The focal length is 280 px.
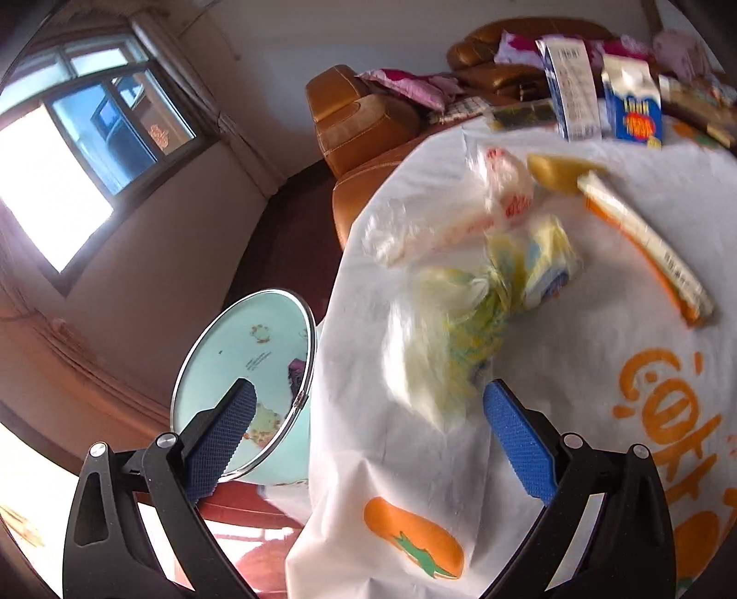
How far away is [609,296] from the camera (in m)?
0.131

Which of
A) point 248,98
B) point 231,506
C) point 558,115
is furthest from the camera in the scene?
point 248,98

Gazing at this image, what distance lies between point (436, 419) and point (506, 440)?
0.043 metres

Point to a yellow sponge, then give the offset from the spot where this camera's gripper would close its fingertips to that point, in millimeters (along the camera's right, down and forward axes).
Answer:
(559, 173), offset (155, -139, 44)

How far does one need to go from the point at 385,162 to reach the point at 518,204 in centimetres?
88.2

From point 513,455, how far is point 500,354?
0.076 meters

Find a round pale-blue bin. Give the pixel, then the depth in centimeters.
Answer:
(223,365), 35.1 centimeters

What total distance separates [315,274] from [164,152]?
4.606ft

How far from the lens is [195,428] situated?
0.234 feet

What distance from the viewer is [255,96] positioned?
6.167 feet

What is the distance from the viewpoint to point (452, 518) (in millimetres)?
92

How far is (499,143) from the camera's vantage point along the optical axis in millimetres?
284

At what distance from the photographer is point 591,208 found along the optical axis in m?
0.171

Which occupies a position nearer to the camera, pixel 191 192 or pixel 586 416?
pixel 586 416

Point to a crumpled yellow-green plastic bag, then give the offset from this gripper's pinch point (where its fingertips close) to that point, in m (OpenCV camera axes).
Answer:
[460, 318], offset (0.040, -0.028, -0.011)

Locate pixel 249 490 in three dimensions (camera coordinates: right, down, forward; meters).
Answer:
(-0.428, 0.674, 0.795)

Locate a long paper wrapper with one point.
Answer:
(645,240)

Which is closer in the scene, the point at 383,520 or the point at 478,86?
the point at 383,520

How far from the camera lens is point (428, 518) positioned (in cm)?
9.5

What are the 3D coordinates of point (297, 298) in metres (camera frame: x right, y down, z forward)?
(-0.071, -0.004, 0.277)

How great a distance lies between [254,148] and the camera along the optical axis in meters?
2.061
